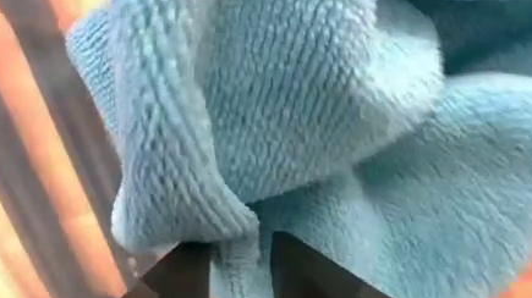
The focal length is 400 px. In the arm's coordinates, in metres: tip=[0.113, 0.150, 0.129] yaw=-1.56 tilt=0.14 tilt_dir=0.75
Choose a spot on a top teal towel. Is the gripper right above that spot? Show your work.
Top teal towel: at (180, 209)
Where the gripper would land: (244, 251)
Gap right in the picture ≈ -0.016 m
Gap up in the picture ≈ 0.016 m
Picture right, in the arm's axes = (cos(yaw), sin(yaw)) = (cos(-1.56), sin(-1.56)) = (0.011, -1.000)
Picture up, in the arm's axes = (-sin(yaw), cos(yaw)) = (1.000, 0.011)
Move = gap right × picture right + gap up × picture up = -0.016 × (0.011, -1.000) + 0.016 × (1.000, 0.011) = (0.016, 0.016) m
Goal = tip + move = (0.113, 0.150) + (0.016, 0.016) = (0.129, 0.166) m
Length of the move = √(0.016² + 0.016²) = 0.023 m
Lined up (within 0.02 m)? 0.023 ≥ 0.02, so no
